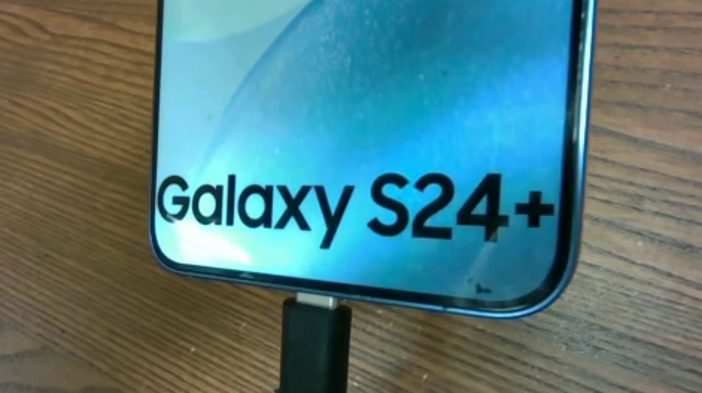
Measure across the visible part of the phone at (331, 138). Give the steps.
Real size ~ 6.9 cm
Endpoints: (154, 131), (585, 149)
Size in pixels = sqrt((585 - 154)**2 + (149 - 131)**2) = 431 px
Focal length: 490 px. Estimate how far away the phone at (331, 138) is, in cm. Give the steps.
Depth = focal length * real size / size in pixels = 490 * 6.9 / 431 = 7.8 cm
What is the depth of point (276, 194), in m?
0.078
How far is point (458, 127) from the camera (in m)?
0.067
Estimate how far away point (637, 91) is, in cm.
17.0
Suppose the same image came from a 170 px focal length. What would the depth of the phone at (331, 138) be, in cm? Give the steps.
Depth = focal length * real size / size in pixels = 170 * 6.9 / 431 = 2.7 cm
